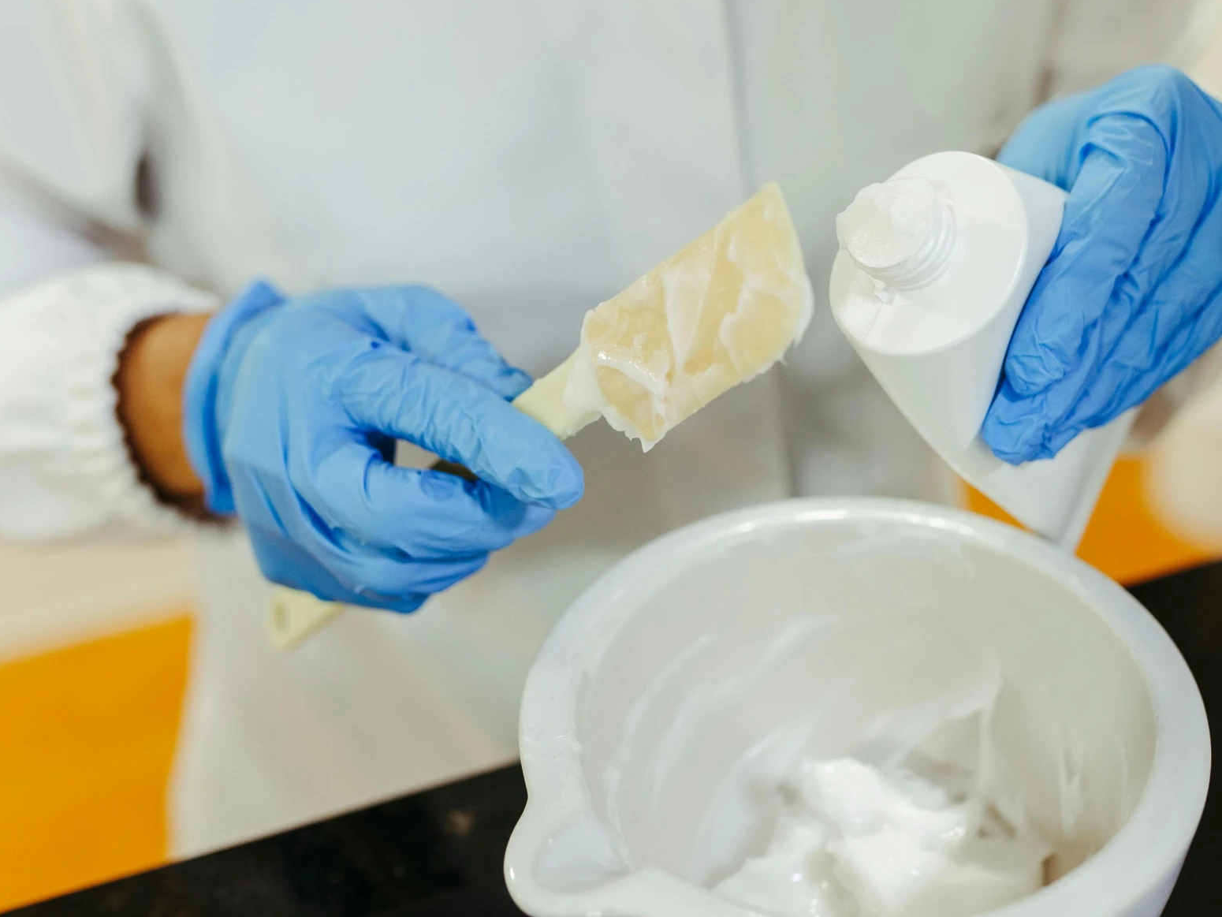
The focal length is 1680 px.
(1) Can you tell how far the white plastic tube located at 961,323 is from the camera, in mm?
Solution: 506mm.
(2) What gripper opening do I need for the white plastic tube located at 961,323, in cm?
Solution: 6.5cm.
